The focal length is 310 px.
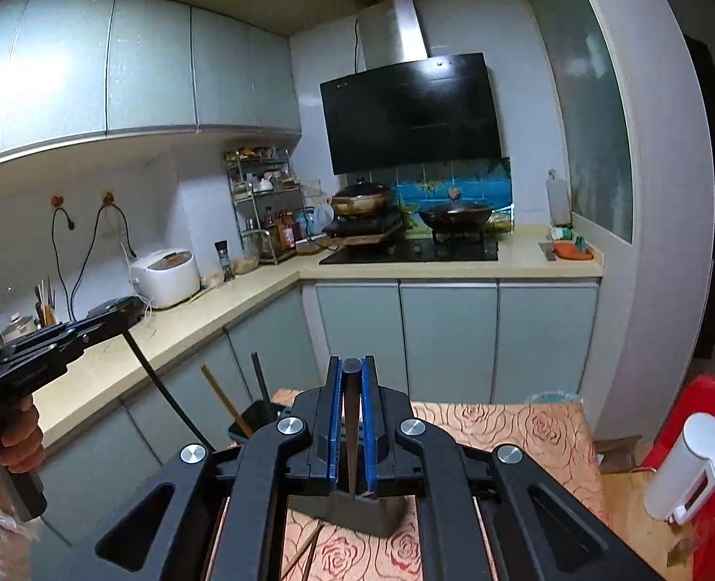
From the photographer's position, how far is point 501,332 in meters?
1.053

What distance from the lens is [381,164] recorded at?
1.443 metres

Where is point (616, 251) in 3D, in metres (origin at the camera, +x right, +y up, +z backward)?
(0.788, 0.118, -0.695)

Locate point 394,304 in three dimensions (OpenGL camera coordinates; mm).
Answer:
(142, -54, -1194)

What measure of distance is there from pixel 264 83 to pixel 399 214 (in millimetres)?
1017

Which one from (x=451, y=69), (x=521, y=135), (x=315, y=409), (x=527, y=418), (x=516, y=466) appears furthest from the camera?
(x=521, y=135)

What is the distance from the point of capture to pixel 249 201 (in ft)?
4.842

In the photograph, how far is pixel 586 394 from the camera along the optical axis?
0.888m

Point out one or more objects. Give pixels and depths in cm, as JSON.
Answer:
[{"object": "black holder", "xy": [354, 513], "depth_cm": 31.0}, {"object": "tabletop", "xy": [501, 425], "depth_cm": 47.9}]

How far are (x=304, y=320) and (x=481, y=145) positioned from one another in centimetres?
113.7

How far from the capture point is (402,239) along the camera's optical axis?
150.8 cm

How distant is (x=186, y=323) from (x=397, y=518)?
851 millimetres

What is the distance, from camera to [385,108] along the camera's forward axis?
131.8cm

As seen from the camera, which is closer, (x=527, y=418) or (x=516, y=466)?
(x=516, y=466)

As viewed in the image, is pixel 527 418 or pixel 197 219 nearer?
pixel 527 418

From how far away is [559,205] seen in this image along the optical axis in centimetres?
118.0

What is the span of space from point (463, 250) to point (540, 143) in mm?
712

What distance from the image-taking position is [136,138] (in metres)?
0.795
